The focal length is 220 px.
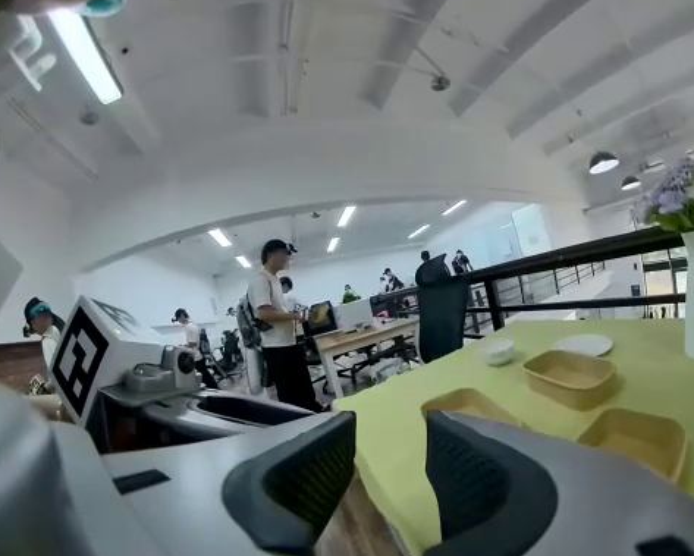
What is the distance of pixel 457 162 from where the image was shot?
2.927m

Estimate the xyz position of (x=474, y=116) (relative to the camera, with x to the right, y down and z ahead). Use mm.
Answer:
(1985, -2766, 2878)

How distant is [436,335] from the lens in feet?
3.893

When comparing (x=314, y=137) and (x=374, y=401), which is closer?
(x=374, y=401)

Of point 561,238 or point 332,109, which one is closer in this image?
point 332,109

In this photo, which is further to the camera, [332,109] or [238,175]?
[332,109]

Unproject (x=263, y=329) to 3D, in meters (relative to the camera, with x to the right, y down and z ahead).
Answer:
(-0.649, 0.383, 1.660)

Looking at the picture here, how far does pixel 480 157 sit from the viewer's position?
3053 mm

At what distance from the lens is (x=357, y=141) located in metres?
2.572

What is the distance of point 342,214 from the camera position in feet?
14.735

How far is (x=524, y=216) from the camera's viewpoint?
3.941 m

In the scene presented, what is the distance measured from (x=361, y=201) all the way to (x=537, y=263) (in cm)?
209.8

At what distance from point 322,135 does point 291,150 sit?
0.434 metres

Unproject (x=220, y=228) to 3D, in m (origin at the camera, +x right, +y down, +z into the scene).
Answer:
(-1.319, -0.525, 2.212)

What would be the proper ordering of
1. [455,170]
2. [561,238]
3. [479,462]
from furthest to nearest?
[561,238], [455,170], [479,462]

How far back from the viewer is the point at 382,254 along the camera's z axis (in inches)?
205.91

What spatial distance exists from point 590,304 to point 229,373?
16.178ft

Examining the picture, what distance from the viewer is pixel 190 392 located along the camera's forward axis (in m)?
0.145

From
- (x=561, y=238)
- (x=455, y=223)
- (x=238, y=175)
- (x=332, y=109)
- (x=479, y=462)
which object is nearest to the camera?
(x=479, y=462)

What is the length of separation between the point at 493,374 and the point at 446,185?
10.016 ft

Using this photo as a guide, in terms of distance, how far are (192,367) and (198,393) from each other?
0.96 inches

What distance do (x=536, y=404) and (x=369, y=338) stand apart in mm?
1289

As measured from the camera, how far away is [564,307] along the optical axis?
0.638 meters
